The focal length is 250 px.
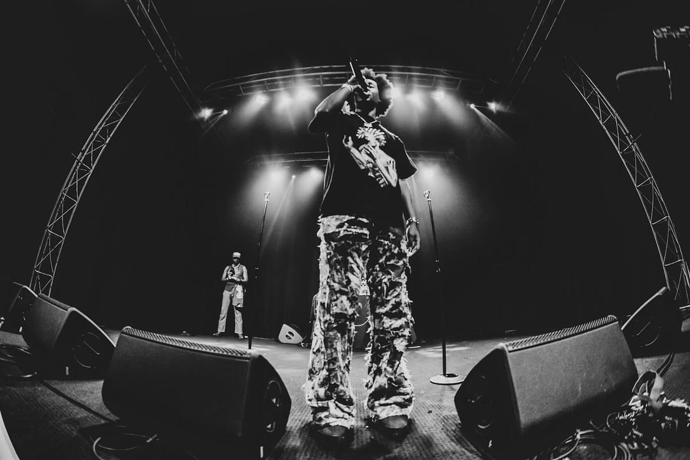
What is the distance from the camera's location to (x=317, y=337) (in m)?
1.08

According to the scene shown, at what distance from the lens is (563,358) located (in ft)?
2.33

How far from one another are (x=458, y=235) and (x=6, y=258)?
6.11m

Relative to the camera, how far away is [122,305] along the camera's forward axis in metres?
2.88

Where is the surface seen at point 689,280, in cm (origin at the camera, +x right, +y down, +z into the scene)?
(230, 34, 167)

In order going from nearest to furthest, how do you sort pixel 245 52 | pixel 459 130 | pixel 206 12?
1. pixel 206 12
2. pixel 245 52
3. pixel 459 130

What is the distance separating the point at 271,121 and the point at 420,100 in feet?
9.15

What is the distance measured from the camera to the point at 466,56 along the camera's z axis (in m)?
3.42

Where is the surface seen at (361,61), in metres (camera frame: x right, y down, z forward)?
(0.22, -2.22, 3.28)

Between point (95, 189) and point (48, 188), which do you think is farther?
point (95, 189)

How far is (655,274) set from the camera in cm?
253

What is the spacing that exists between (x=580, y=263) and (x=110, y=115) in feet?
22.9

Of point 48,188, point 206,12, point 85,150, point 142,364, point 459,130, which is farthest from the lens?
point 459,130

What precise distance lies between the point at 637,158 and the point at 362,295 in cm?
377

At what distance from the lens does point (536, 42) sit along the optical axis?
332cm

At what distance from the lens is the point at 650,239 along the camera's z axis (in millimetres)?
2564

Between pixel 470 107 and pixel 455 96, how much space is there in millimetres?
602

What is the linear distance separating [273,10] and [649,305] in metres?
3.10

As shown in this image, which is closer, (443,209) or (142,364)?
(142,364)

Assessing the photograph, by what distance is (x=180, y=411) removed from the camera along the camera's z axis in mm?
652

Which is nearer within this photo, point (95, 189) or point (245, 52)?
point (245, 52)

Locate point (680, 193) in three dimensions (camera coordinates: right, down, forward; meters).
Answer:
(1.94, -0.21, 1.44)

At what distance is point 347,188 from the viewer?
114 cm
